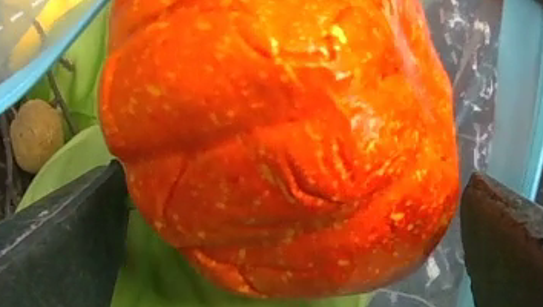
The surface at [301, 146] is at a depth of 4.0 inches.
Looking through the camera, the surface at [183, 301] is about 5.9 inches away.
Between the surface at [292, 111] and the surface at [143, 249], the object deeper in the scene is the surface at [143, 249].
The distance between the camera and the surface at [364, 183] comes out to 4.1 inches.
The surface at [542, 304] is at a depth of 3.8 inches.
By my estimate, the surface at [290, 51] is 3.9 inches from the camera.
